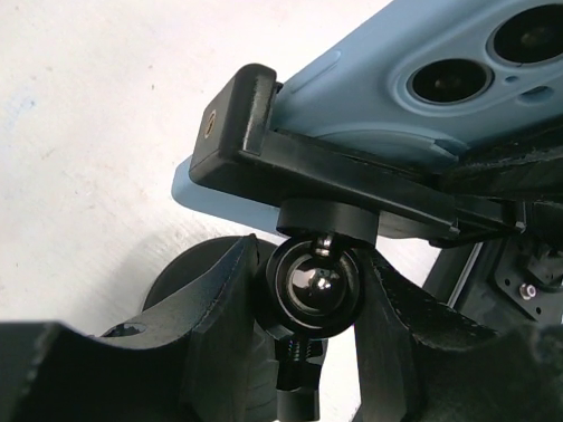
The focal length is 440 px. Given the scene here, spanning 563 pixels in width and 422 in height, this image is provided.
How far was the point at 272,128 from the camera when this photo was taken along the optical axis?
108 mm

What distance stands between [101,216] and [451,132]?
0.23 meters

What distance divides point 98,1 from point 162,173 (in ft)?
0.43

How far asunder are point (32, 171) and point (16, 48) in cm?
8.2

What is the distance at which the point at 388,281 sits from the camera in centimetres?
10.1

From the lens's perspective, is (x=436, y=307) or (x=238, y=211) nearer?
(x=436, y=307)

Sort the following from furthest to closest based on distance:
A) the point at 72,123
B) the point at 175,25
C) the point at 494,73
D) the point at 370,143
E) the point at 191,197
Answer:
the point at 175,25, the point at 72,123, the point at 191,197, the point at 370,143, the point at 494,73

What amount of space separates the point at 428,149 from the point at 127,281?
8.57 inches

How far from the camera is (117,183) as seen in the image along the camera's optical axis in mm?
282

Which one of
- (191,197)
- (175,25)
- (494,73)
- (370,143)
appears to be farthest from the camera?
(175,25)

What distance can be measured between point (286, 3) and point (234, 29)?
0.06 metres

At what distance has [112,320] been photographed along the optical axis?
0.26m

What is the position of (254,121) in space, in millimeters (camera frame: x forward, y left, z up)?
(98, 6, 20)

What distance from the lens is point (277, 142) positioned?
0.10 m

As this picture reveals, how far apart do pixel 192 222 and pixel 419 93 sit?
22.4cm

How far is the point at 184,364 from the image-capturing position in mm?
65

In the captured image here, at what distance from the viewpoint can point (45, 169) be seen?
0.27 m

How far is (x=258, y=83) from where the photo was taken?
9.8cm

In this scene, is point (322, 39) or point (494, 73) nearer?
point (494, 73)

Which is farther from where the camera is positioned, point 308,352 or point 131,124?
point 131,124

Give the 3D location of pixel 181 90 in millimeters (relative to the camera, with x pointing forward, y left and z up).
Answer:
(310, 70, 85)

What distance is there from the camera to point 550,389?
3.2 cm

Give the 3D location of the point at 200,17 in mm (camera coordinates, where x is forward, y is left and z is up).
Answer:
(329, 61, 146)
